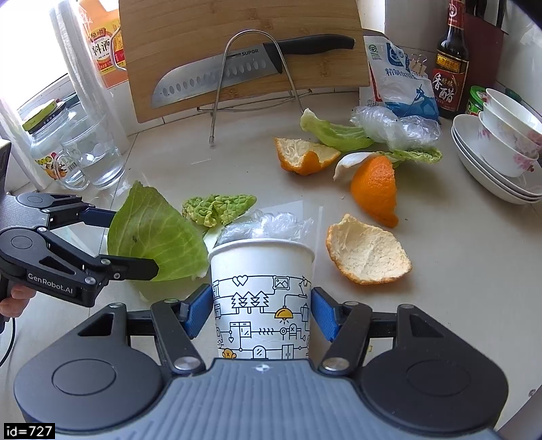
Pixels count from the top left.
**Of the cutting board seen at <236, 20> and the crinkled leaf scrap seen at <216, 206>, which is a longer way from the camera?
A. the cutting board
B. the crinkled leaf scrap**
A

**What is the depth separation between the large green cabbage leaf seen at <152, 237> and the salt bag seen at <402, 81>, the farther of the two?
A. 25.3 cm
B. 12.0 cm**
B

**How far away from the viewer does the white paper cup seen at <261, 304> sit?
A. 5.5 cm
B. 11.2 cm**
B

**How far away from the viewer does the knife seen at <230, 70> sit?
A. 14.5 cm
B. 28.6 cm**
B

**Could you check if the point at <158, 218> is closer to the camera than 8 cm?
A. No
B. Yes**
A

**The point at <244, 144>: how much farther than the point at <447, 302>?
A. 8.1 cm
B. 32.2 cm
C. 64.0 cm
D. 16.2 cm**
D

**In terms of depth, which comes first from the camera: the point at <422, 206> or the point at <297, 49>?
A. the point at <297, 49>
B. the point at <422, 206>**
B

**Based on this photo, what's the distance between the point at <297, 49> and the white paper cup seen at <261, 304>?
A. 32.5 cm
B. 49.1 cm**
A

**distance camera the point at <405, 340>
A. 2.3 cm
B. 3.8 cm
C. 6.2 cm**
C

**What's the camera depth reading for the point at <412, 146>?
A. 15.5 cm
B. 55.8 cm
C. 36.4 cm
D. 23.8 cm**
D

